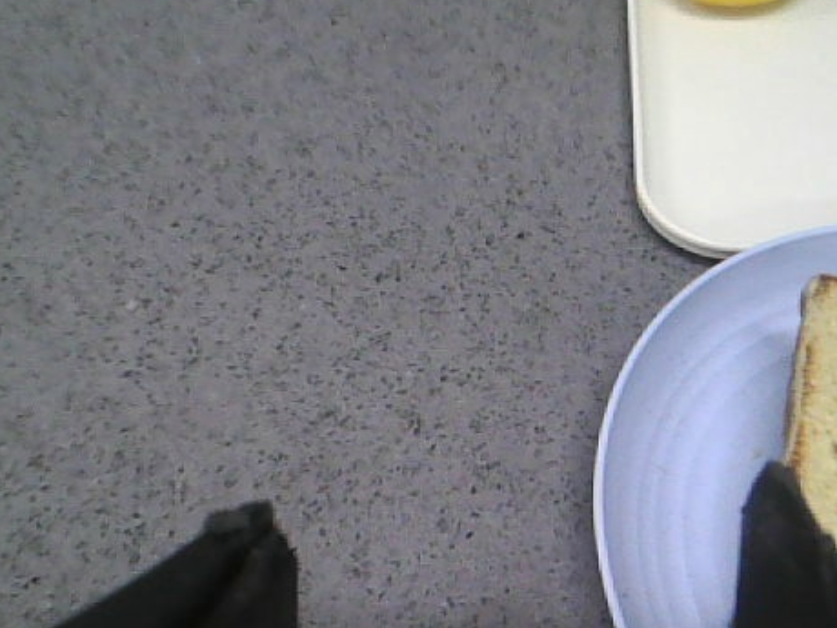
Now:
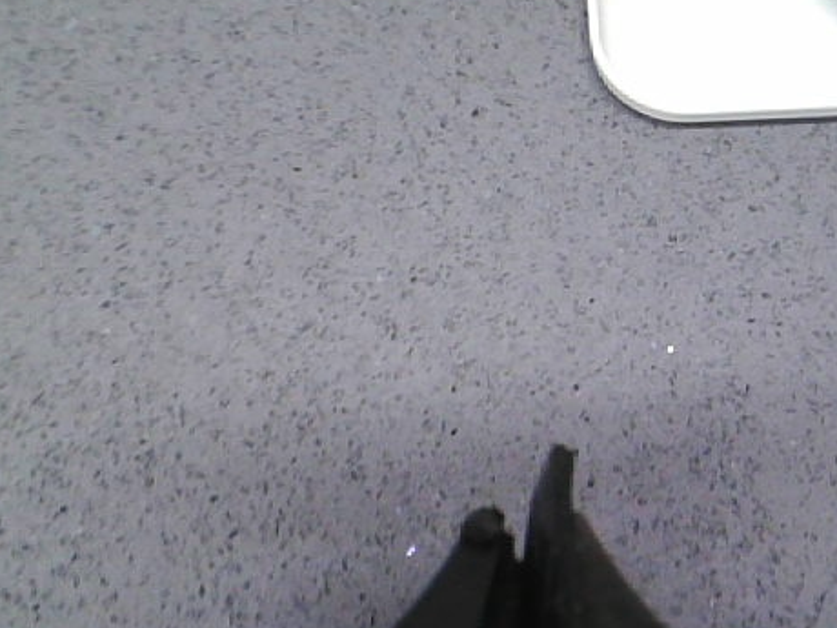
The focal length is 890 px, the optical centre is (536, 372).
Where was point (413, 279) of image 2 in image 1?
[444, 378]
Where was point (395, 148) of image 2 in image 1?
[440, 258]
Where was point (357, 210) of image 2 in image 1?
[395, 309]
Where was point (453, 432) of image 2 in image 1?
[468, 531]
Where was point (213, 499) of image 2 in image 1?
hidden
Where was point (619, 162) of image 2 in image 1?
[657, 292]
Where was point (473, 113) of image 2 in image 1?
[519, 236]
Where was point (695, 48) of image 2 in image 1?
[735, 200]
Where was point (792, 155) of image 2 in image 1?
hidden
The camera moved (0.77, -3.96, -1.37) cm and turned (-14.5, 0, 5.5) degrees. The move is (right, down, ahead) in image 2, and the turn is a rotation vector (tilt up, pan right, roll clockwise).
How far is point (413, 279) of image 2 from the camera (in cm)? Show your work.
Same point in image 1: (444, 378)
Lens distortion: small
Without the rotation = (444, 378) rotated by (14.5, 0, -5.5) degrees = (431, 158)
Disparity in y = 158 − 279 = -121 px
Pixels from centre = 158 − 372 = -214 px
Depth = (focal length × move down − pixels from centre × move ahead) ÷ disparity = (890 × (-3.96) − (-214) × (-1.37)) ÷ (-121) = (-3524.4 − 293.18) ÷ (-121) = -3817.58 ÷ (-121) = 31.6 cm
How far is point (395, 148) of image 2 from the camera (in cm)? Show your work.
Same point in image 1: (440, 258)
Lens distortion: small
Without the rotation = (440, 258) rotated by (14.5, 0, -5.5) degrees = (411, 27)
Disparity in y = 27 − 148 = -121 px
Pixels from centre = 27 − 372 = -345 px
Depth = (focal length × move down − pixels from centre × move ahead) ÷ disparity = (890 × (-3.96) − (-345) × (-1.37)) ÷ (-121) = (-3524.4 − 472.65) ÷ (-121) = -3997.05 ÷ (-121) = 33.0 cm
